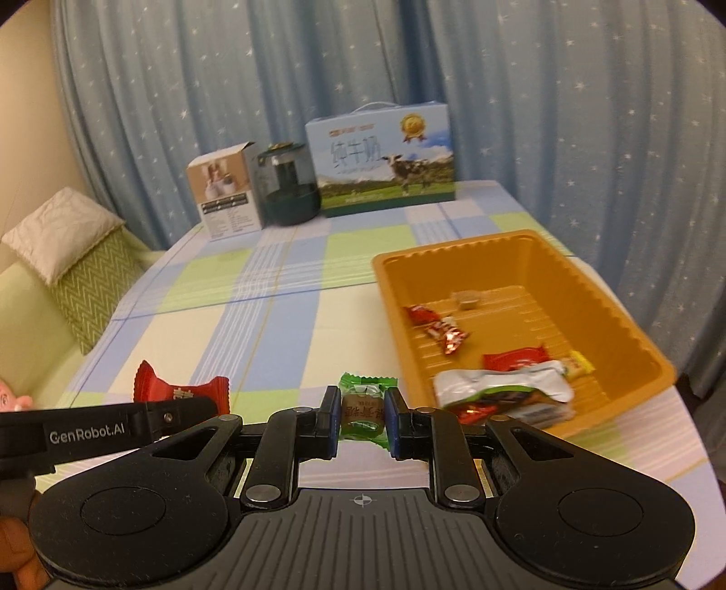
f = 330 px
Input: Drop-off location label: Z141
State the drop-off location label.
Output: Z141
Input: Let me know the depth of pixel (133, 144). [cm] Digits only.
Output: 102.3
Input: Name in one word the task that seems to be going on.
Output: Sorting
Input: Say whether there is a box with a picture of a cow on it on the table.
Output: Yes, a box with a cow picture stands at the back of the table.
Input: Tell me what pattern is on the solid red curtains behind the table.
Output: The curtains are blue-grey, with stars.
